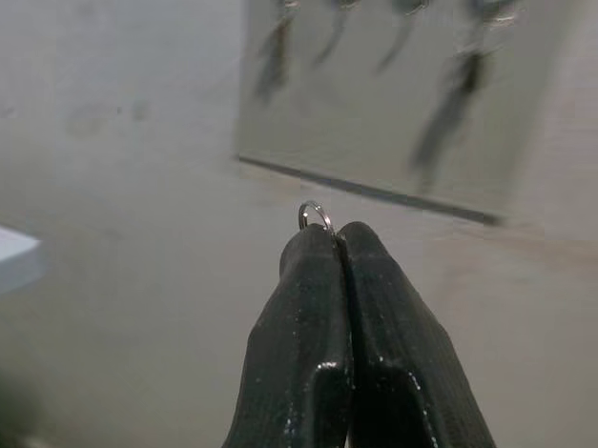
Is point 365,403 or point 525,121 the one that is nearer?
point 365,403

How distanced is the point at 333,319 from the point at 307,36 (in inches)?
13.09

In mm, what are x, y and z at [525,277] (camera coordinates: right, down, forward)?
(189, 45, 321)

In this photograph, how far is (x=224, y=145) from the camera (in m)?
0.409

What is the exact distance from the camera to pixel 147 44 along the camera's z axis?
1.394ft

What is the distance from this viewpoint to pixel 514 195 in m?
0.307

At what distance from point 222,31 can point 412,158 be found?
0.223 metres

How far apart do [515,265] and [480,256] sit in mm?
28

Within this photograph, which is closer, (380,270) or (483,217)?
(380,270)

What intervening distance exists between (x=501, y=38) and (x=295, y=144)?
188 mm

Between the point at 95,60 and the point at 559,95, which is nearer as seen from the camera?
the point at 559,95

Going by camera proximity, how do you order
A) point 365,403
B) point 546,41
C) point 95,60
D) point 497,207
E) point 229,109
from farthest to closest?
point 95,60 > point 229,109 > point 497,207 > point 546,41 > point 365,403

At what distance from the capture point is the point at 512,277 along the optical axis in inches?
12.78

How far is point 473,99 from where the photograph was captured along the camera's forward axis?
0.979 ft

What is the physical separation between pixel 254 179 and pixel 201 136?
0.078 m

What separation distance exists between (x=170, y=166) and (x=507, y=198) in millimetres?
351

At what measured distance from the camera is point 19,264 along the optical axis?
41.8cm

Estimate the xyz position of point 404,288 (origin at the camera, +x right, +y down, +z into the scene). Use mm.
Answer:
(19, 12, 70)

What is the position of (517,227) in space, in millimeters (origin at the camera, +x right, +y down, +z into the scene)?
(178, 3, 313)

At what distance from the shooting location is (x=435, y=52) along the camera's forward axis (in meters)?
0.301

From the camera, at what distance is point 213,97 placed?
401 millimetres

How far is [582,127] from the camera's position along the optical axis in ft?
0.914

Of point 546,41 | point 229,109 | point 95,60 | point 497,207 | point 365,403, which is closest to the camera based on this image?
point 365,403
